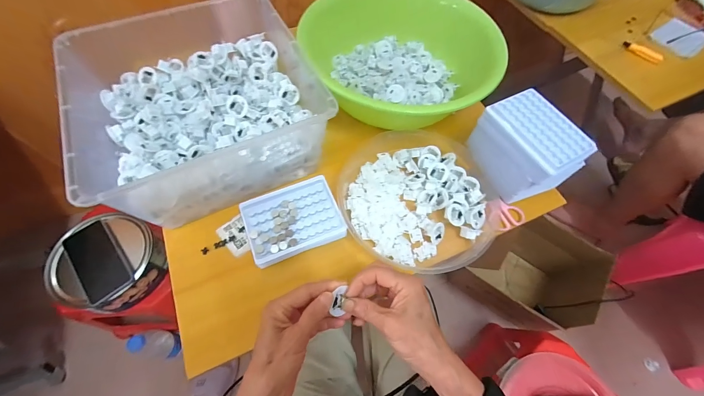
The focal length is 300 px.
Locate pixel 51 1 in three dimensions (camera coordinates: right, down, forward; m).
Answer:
(-0.837, -0.548, 0.823)

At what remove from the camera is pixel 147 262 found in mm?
573

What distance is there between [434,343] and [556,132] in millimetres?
329

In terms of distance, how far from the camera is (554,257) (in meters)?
0.87

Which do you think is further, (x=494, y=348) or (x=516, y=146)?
(x=494, y=348)

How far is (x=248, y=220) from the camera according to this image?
1.361 ft

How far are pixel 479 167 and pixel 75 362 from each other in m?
1.10

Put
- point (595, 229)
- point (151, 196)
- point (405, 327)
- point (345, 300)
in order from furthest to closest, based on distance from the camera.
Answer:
point (595, 229)
point (151, 196)
point (345, 300)
point (405, 327)

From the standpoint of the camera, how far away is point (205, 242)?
425mm

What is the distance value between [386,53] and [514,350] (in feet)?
2.81

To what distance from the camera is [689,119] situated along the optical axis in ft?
2.02

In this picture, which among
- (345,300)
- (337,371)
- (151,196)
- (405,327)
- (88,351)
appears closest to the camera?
(405,327)

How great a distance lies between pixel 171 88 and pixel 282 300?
0.39 metres

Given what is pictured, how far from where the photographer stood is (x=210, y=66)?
0.49 meters

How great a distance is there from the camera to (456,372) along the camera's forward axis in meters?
0.27

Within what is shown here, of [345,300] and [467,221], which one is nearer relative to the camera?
[345,300]

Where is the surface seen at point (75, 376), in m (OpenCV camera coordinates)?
(-0.722, 0.467, 0.772)

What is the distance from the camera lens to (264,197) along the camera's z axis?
43.4 cm

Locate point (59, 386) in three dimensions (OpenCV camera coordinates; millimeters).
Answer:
(-750, 484, 760)

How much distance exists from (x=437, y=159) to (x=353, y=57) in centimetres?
27.7

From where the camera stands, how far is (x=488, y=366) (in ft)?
2.57

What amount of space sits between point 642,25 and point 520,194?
0.62m

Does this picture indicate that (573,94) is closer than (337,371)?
No
